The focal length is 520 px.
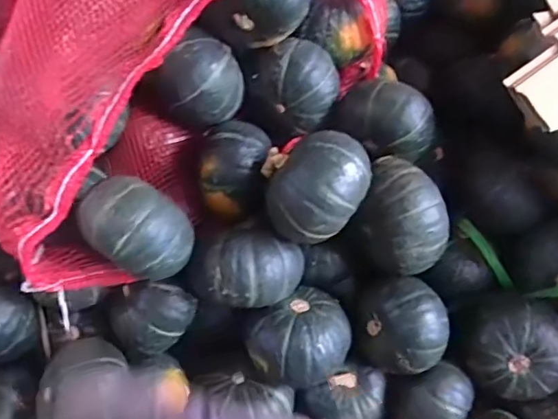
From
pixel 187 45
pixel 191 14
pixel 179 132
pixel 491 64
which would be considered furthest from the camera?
pixel 491 64

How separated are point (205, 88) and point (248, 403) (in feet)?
0.931

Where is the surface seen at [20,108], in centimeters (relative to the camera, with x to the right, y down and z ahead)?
(-20.5, -8.0, 41.2)

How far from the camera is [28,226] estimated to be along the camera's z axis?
412mm

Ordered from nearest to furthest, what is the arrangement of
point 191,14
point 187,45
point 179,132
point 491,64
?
1. point 191,14
2. point 187,45
3. point 179,132
4. point 491,64

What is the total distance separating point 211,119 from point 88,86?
0.355ft

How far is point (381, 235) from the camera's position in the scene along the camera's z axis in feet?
1.525

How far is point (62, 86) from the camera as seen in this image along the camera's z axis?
0.408 metres

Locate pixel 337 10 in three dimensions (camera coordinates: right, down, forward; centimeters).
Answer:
(5.5, -18.6, 49.1)

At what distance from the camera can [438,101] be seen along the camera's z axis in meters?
0.602

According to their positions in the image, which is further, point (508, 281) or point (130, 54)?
point (508, 281)

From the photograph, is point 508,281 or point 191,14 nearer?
point 191,14

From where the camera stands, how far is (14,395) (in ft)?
1.468

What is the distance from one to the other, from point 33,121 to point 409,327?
353 mm

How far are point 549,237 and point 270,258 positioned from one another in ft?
0.901

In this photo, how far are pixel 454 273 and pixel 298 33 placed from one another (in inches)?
10.73

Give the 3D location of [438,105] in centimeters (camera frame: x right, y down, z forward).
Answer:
(18.3, -11.9, 60.1)

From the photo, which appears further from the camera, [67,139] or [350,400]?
[350,400]

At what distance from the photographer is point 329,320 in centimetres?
46.0

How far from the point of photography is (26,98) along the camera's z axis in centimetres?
40.9

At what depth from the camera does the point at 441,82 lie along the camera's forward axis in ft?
1.968

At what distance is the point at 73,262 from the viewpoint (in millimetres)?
462
